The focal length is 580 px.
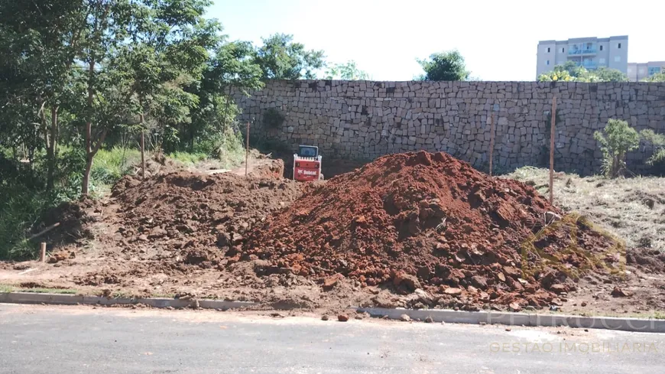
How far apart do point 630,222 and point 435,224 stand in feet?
15.5

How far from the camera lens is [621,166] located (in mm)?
19344

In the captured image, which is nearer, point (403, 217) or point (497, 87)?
point (403, 217)

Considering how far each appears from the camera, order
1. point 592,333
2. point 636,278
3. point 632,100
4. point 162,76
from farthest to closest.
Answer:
point 632,100
point 162,76
point 636,278
point 592,333

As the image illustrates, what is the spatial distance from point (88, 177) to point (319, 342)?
366 inches

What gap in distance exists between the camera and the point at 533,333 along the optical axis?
24.4 ft

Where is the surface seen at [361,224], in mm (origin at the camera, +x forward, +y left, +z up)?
(10289, -521, -664)

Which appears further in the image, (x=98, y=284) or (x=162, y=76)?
(x=162, y=76)

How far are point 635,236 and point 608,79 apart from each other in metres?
51.9

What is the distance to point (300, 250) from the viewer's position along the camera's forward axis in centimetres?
1030

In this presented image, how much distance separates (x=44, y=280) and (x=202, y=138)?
1306cm

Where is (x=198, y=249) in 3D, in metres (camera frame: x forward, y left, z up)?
(11.03, 2.55, -1.19)

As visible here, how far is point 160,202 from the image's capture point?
13219mm

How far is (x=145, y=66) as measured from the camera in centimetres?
1266

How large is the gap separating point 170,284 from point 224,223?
8.87 ft

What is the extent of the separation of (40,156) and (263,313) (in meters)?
8.85

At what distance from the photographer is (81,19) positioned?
12562 mm

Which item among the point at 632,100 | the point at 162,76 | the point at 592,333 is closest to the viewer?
the point at 592,333

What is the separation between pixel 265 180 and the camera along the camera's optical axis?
1455 centimetres

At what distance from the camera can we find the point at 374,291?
346 inches

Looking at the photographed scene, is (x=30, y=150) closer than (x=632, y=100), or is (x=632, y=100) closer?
(x=30, y=150)

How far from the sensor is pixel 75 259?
11281 mm

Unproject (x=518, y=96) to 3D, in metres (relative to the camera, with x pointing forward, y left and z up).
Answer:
(24.66, -7.90, 3.83)
